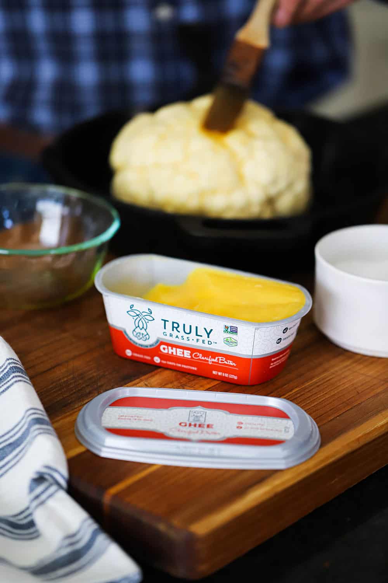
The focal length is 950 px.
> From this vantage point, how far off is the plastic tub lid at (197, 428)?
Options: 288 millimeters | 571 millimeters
571 millimeters
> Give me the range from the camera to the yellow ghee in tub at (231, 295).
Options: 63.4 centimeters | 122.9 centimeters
63.4 centimeters
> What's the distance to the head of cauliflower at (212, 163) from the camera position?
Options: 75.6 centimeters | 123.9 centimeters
75.6 centimeters
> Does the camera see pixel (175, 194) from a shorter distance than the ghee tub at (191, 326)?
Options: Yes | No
No
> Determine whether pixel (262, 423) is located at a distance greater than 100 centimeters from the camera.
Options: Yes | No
No
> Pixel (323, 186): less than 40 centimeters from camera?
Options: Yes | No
No
